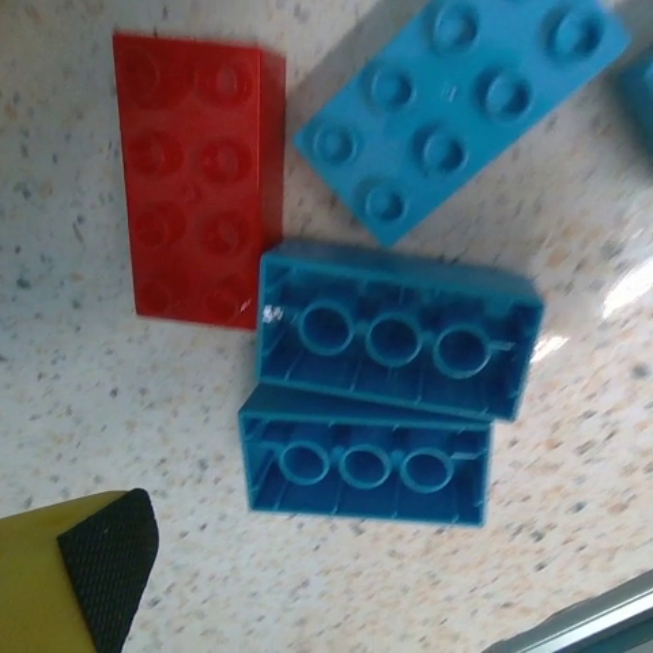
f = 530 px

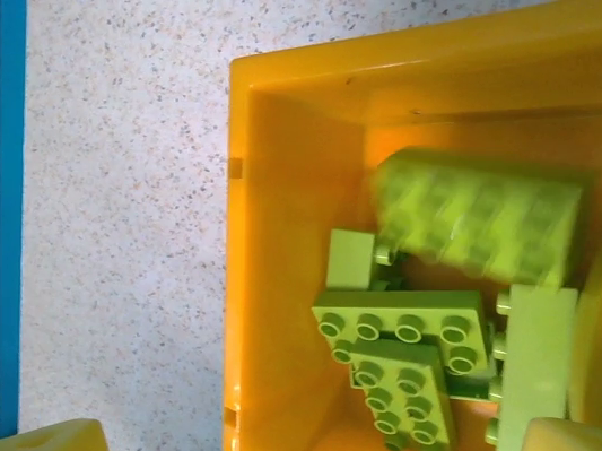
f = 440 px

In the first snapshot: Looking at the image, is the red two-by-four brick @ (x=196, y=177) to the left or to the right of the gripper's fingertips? Left
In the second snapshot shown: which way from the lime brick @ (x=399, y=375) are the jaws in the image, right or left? Left
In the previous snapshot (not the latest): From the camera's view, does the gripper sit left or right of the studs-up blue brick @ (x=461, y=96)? Left
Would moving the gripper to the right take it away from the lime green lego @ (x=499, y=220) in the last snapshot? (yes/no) No
